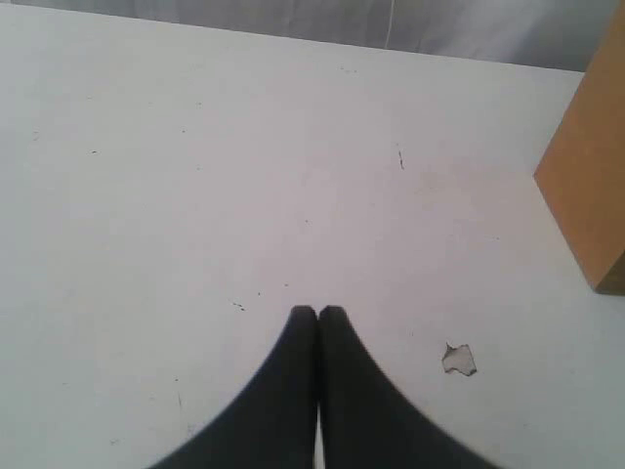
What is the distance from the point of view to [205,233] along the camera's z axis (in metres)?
0.349

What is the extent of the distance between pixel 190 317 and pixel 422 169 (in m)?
0.251

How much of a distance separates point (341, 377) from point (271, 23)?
679mm

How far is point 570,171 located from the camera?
0.378m

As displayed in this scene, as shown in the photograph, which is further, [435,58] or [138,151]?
[435,58]

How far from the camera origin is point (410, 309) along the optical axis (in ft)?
1.029

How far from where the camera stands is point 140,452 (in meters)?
0.232

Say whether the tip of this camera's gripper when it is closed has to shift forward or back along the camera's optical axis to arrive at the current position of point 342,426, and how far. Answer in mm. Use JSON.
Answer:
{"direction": "back", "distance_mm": 51}

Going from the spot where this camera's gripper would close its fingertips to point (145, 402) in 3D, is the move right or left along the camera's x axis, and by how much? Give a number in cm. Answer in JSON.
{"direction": "left", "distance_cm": 8.7}

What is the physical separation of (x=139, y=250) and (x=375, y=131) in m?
0.263

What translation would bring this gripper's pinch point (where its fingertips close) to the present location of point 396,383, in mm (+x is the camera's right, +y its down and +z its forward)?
(47, 64, 152)

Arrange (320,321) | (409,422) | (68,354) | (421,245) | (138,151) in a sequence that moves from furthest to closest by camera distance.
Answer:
(138,151) → (421,245) → (68,354) → (320,321) → (409,422)

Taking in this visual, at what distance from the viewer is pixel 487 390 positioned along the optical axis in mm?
274

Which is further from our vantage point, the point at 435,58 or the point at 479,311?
the point at 435,58

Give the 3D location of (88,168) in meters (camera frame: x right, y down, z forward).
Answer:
(-0.181, -0.036, 0.394)

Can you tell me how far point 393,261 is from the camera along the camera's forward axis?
34.6 centimetres

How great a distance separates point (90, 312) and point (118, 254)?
0.048 metres

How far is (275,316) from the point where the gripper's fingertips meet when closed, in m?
0.183

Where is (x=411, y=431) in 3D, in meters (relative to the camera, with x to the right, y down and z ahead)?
(0.014, 0.030, 0.067)

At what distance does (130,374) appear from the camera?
0.261 meters

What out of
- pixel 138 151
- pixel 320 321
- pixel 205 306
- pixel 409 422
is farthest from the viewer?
pixel 138 151

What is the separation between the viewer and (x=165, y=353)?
273mm

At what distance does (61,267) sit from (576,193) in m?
0.370

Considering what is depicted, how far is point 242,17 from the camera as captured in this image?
0.688 m

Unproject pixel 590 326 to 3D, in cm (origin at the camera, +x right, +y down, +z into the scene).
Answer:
(18.3, 7.4, 31.7)

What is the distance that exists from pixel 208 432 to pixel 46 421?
219 millimetres

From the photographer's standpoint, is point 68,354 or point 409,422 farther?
point 68,354
